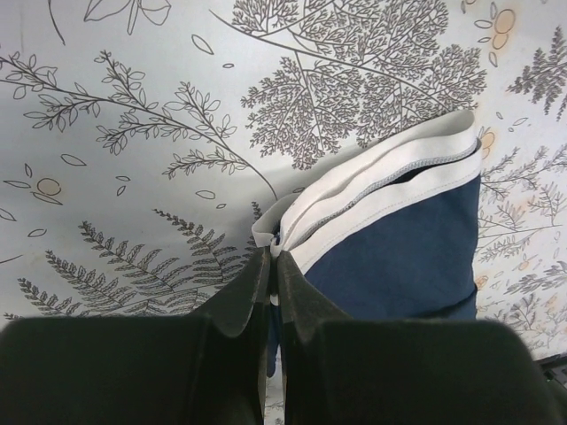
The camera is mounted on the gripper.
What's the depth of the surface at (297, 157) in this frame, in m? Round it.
Roughly 0.16m.
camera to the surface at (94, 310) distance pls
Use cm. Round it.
Somewhere near 16cm.
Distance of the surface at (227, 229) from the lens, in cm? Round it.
It's roughly 16cm from the lens.
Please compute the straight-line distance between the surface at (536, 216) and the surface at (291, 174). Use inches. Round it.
Just about 8in.
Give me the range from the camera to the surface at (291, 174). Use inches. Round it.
Its depth is about 6in.
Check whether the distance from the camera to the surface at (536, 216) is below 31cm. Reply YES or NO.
YES.
